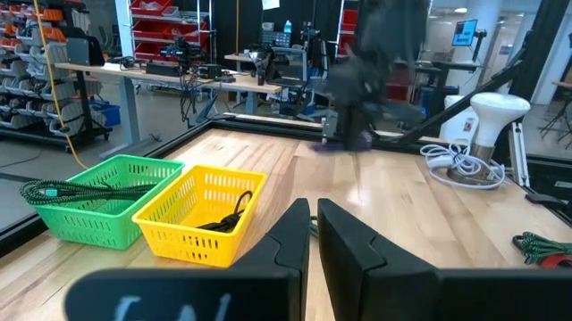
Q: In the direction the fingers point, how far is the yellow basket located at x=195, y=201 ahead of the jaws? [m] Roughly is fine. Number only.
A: 0.29
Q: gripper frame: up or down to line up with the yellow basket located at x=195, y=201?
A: down
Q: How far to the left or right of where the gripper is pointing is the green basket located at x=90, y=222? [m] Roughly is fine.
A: left: 0.23
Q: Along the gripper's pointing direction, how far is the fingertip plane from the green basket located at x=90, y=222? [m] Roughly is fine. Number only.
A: 0.18
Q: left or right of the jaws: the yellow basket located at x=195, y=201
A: left
